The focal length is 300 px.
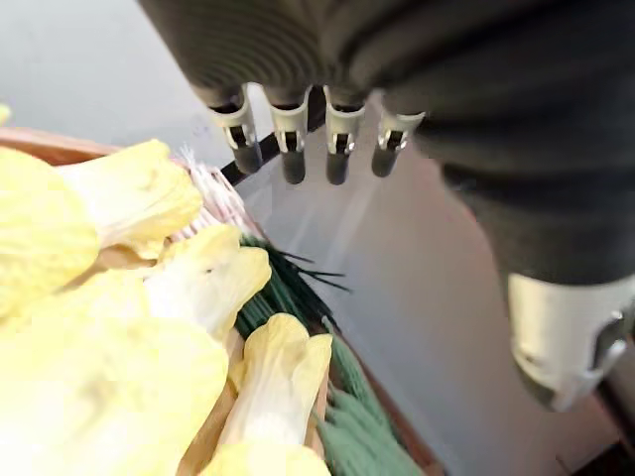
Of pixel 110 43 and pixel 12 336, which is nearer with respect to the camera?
pixel 12 336

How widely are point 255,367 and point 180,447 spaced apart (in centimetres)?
10.9

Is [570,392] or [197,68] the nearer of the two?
[197,68]

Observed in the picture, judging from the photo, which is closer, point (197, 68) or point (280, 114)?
point (197, 68)

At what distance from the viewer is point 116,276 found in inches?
5.58

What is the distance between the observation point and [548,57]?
0.146 feet

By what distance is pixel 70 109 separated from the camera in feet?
1.83

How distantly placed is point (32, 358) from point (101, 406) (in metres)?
0.03

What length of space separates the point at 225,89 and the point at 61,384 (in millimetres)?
104

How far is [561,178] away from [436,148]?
0.083ft

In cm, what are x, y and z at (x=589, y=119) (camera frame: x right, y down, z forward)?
(4.3, -2.1, 4.9)

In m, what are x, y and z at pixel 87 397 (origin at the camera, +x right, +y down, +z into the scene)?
(-0.076, 0.048, 0.096)

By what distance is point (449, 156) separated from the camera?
0.07m

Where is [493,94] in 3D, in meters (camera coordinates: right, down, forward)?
(0.029, -0.026, 0.052)

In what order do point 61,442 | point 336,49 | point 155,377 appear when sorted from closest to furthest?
point 336,49 < point 61,442 < point 155,377

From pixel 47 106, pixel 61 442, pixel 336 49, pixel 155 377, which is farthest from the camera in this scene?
pixel 47 106

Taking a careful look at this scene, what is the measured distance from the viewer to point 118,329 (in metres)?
0.11

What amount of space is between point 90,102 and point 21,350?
2.143ft

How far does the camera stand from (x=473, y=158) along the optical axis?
66mm

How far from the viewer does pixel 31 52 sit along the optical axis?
1.793ft

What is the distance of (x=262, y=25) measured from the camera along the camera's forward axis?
0.06m

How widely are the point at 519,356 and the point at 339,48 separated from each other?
0.467 ft

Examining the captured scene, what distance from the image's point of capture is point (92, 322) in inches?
4.33
